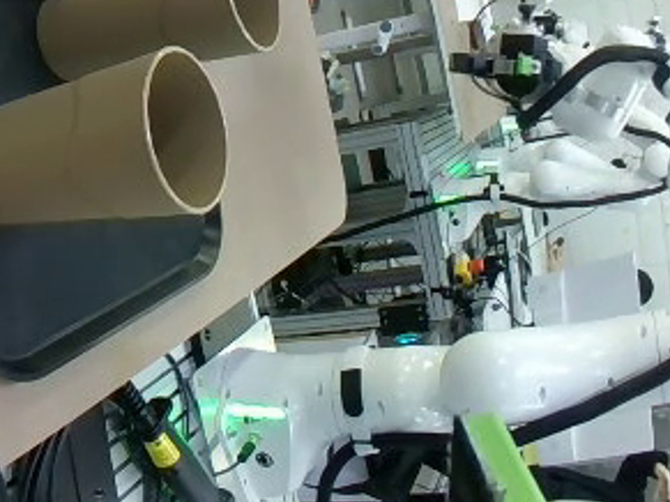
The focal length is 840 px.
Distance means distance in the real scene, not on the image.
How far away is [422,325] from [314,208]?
182.2 cm

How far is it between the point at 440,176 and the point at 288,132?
172.9cm

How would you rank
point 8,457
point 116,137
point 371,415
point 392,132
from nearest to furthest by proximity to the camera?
point 116,137, point 8,457, point 371,415, point 392,132

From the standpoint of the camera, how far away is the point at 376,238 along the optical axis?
9.233 feet

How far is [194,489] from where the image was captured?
0.902m

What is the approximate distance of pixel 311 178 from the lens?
1001 mm

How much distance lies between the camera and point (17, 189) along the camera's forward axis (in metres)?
0.419

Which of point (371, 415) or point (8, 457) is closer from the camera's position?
point (8, 457)

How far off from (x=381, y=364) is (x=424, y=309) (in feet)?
5.772

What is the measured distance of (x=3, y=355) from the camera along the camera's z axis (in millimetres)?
477

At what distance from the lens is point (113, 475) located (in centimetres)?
79.7

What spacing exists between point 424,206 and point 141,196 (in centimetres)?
213.0

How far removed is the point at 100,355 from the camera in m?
0.576

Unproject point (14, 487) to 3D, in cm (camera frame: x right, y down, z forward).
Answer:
(-26.6, 20.7, 65.7)

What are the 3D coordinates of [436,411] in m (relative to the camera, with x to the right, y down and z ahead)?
(0.123, 0.193, 0.992)

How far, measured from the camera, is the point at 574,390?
3.037ft

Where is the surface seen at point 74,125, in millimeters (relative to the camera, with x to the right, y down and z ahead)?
(-129, -61, 396)

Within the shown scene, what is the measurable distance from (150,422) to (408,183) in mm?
1813

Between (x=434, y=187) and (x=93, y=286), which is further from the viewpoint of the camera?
(x=434, y=187)

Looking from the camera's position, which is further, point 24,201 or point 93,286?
point 93,286

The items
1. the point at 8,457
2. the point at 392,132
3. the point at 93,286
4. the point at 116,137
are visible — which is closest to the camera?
the point at 116,137

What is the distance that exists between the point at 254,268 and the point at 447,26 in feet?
4.592

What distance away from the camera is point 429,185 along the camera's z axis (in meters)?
2.531
